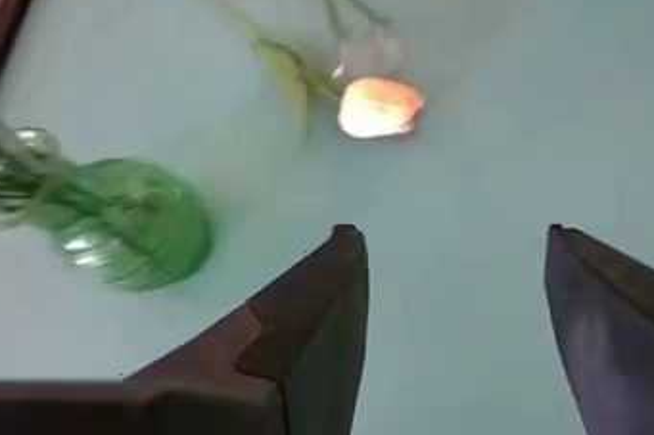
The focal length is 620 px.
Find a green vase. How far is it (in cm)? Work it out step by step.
Pixel: (119, 211)
Opposite edges: (75, 267), (130, 157)
Size in the image = √((130 - 75)² + (267 - 157)²) = 123 px
Physical size ≈ 6.5 cm
Distance = focal length · physical size / size in the image = 620 · 6.5 / 123 = 32.8 cm
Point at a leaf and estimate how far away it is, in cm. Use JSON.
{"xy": [280, 62], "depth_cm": 41.7}
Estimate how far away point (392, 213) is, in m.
0.374
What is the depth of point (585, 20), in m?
0.388
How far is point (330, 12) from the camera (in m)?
0.438
